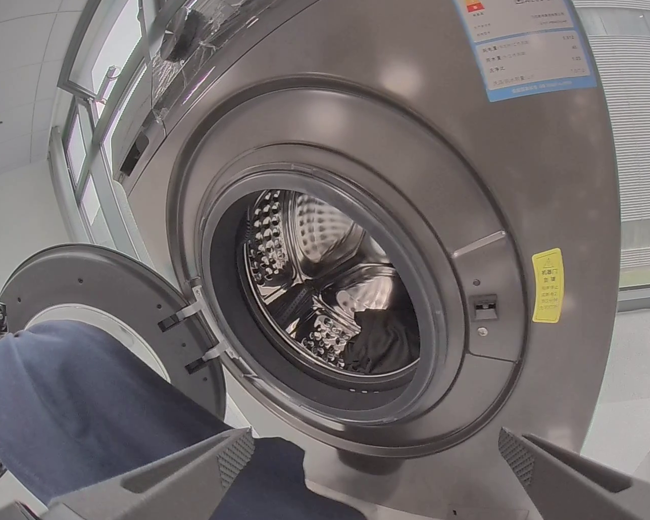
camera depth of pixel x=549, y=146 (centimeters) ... 11.5
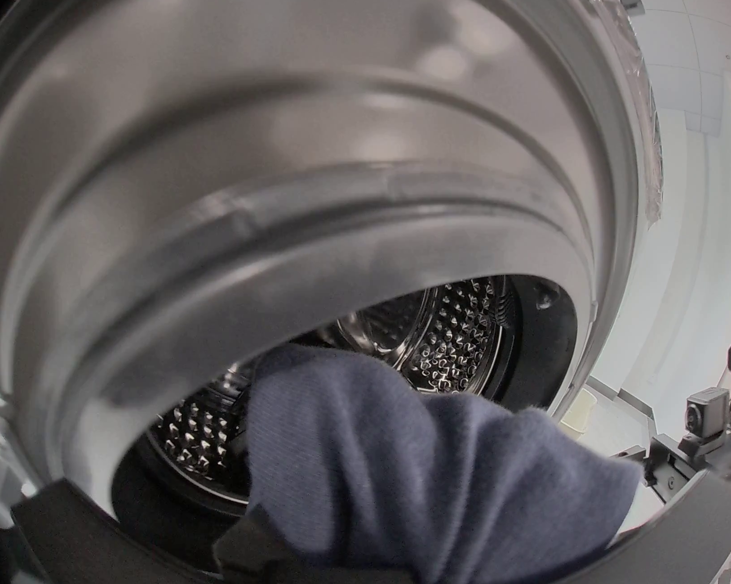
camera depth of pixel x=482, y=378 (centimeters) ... 23.2
